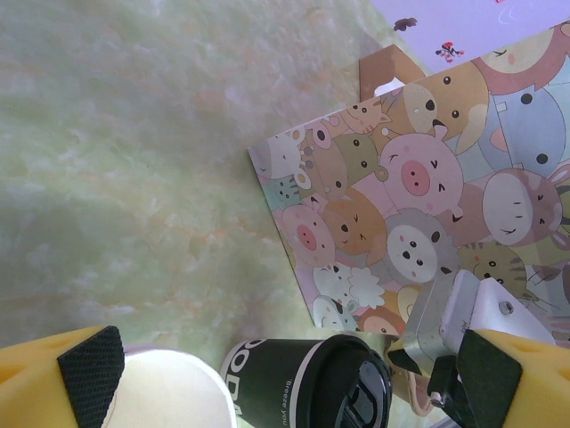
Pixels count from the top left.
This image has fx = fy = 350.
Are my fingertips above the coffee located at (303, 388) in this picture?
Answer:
Yes
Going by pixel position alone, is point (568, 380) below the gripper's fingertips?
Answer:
Yes
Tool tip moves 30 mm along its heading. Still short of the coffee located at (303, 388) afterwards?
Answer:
Yes
